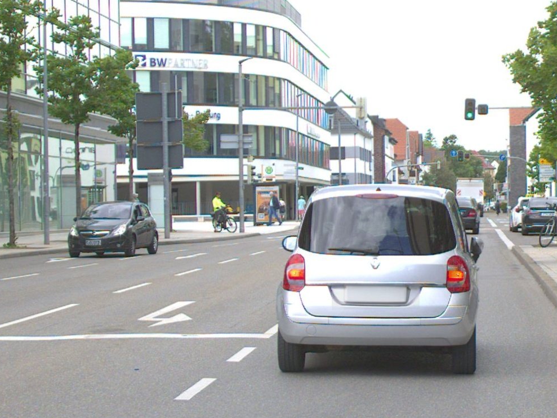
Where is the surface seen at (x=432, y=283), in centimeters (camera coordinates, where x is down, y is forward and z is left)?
(58, 1503, -120)

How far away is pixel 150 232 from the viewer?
50.5 meters

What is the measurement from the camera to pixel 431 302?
1502 cm

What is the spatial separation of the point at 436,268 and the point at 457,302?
0.31 meters

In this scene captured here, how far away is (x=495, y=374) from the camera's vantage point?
15547mm

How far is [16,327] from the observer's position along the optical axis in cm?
2094

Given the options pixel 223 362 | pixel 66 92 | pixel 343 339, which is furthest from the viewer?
pixel 66 92

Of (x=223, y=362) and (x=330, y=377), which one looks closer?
(x=330, y=377)

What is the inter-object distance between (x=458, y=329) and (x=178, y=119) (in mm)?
56245

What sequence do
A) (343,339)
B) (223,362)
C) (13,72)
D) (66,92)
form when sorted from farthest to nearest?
(66,92)
(13,72)
(223,362)
(343,339)

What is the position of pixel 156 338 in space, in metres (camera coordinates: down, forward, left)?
(1.26, 18.93, 1.19)

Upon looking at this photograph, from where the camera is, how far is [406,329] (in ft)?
49.3

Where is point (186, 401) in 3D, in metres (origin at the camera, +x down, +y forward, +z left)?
(1.34, 13.60, 0.64)

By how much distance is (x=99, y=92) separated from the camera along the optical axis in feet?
217

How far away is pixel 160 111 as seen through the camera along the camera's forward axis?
7100 cm

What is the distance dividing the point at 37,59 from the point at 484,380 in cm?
4305

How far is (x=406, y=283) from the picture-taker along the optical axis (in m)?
15.0

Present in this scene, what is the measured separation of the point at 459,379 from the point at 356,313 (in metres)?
0.98

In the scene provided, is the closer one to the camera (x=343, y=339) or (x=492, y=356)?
(x=343, y=339)

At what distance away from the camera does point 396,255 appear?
597 inches

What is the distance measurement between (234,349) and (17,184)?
5352 cm

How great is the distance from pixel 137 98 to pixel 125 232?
15485 millimetres
